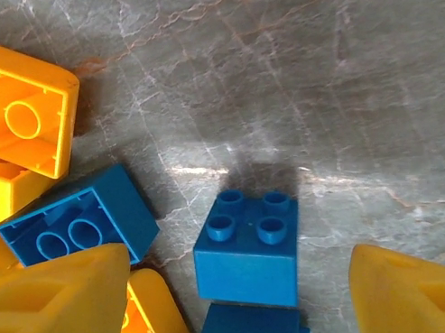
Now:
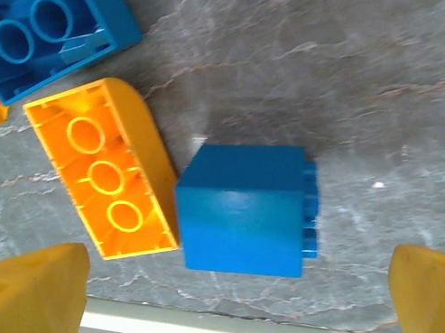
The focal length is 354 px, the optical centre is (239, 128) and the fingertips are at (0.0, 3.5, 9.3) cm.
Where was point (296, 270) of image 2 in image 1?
out of view
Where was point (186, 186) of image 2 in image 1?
out of view
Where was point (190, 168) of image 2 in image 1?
[204, 331]
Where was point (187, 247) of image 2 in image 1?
out of view
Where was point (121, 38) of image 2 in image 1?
[143, 247]
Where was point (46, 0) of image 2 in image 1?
[81, 222]
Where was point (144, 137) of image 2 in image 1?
[161, 311]
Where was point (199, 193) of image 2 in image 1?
out of view
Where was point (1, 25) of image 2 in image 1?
[43, 235]
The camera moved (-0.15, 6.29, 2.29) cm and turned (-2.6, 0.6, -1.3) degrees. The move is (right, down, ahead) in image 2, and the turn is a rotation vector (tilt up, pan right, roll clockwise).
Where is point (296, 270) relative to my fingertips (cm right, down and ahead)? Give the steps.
In image 1: out of view, so can't triangulate
Depth: about 10.9 cm
Right of the camera = (x - centre x) * depth / focal length = (296 - 239) * 10.9 / 354 = 1.8 cm
Down from the camera = (y - centre y) * depth / focal length = (270 - 128) * 10.9 / 354 = 4.4 cm
From the fingertips = (right, down, depth) - fingertips = (1.8, 4.4, 10.9) - (0.0, 3.5, 9.3) = (1.8, 0.9, 1.6) cm
Would the fingertips close on that exact spot? maybe
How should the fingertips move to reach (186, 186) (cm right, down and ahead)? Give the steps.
In image 1: out of view, so can't triangulate
Depth: about 10.6 cm
Right of the camera = (x - centre x) * depth / focal length = (186 - 239) * 10.6 / 354 = -1.6 cm
Down from the camera = (y - centre y) * depth / focal length = (186 - 128) * 10.6 / 354 = 1.7 cm
From the fingertips = (right, down, depth) - fingertips = (-1.6, 1.7, 10.6) - (0.0, 3.5, 9.3) = (-1.6, -1.8, 1.3) cm
Would the fingertips close on that exact spot? no
